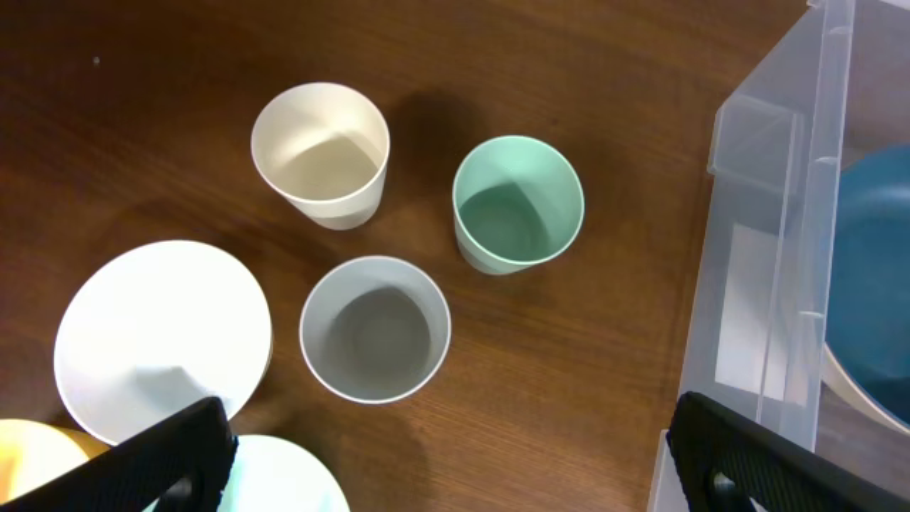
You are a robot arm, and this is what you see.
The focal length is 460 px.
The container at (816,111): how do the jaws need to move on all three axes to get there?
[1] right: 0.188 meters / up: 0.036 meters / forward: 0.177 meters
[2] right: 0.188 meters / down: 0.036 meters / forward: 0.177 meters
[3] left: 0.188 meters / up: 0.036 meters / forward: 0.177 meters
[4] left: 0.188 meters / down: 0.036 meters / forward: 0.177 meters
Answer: [1] right: 0.188 meters / up: 0.036 meters / forward: 0.177 meters
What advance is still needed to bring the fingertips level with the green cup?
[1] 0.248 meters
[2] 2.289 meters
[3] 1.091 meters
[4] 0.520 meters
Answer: [1] 0.248 meters
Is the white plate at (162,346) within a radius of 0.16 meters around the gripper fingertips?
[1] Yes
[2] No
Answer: [2] No
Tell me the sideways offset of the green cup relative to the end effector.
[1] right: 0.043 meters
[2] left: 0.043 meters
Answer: [1] right: 0.043 meters
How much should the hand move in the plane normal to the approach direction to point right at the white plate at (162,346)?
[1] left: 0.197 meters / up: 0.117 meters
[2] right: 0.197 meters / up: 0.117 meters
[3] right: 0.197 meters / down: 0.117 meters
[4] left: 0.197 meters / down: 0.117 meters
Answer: [4] left: 0.197 meters / down: 0.117 meters
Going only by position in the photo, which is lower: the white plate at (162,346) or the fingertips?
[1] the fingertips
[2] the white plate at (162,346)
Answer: [1] the fingertips
